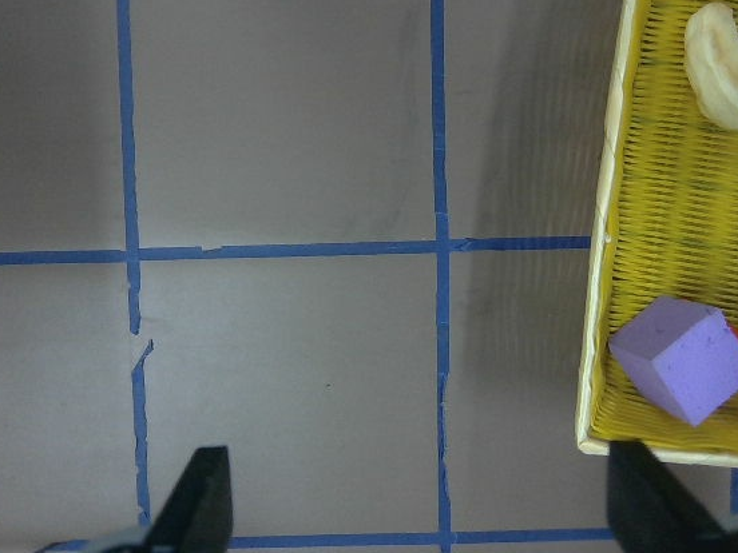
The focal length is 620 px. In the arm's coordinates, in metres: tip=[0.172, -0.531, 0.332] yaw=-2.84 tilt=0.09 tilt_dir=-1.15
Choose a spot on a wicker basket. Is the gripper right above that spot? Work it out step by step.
Wicker basket: pixel (694, 215)
Spot straight below the gripper: (391, 305)
Gap right in the image: about 0.237 m
Gap up in the image: about 0.067 m
Image right, in the arm's axes = (cos(yaw), sin(yaw)) = (cos(-2.84), sin(-2.84)) = (-0.955, -0.297)
Image up, in the arm's axes = (-sin(yaw), cos(yaw)) = (0.297, -0.955)
Move = gap right * image right + gap up * image up = 0.237 * (-0.955, -0.297) + 0.067 * (0.297, -0.955) = (-0.206, -0.134) m
New position = tip + move = (0.172, -0.531) + (-0.206, -0.134) = (-0.034, -0.665) m
Length of the move = sqrt((-0.206)^2 + (-0.134)^2) = 0.246 m
Lined up (within 0.02 m)? 0.246 >= 0.02, so no
